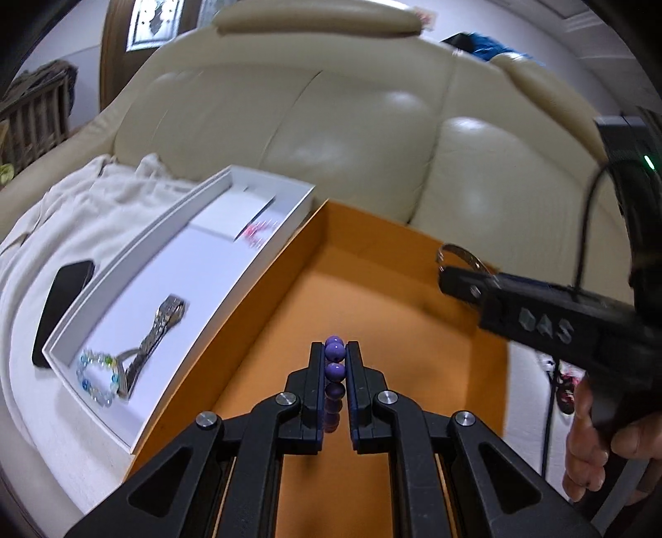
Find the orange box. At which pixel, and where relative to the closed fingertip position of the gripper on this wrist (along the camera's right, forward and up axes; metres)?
[372, 265], offset (0.047, 0.147, 0.055)

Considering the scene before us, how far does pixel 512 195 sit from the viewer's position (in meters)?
0.293

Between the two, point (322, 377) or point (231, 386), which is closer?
point (322, 377)

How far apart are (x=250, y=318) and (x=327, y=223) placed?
0.454 feet

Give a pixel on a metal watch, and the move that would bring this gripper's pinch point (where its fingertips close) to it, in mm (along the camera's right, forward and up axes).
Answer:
(164, 321), offset (-140, 49, 3)

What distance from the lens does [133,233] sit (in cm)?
25.5

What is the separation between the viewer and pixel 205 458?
0.153 ft

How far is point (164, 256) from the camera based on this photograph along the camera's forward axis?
234mm

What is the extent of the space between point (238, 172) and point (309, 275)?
0.198m

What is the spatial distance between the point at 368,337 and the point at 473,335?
11.7cm

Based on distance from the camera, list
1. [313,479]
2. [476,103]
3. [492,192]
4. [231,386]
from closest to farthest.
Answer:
[313,479] < [231,386] < [492,192] < [476,103]

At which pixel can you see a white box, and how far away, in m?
(207,265), 0.238 m

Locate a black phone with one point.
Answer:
(62, 306)

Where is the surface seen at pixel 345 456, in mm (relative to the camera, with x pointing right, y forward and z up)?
(10, 147, -120)

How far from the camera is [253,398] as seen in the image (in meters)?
0.165

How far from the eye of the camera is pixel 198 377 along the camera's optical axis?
0.423 feet

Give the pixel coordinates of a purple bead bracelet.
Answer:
(334,353)

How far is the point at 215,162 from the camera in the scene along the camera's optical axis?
343mm

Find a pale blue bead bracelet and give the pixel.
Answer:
(97, 379)

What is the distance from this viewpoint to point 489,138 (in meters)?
0.305

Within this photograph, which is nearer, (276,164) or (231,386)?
(231,386)

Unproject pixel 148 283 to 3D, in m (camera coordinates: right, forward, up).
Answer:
(-0.183, 0.208, 0.001)

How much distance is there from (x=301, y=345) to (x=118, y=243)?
0.271 m
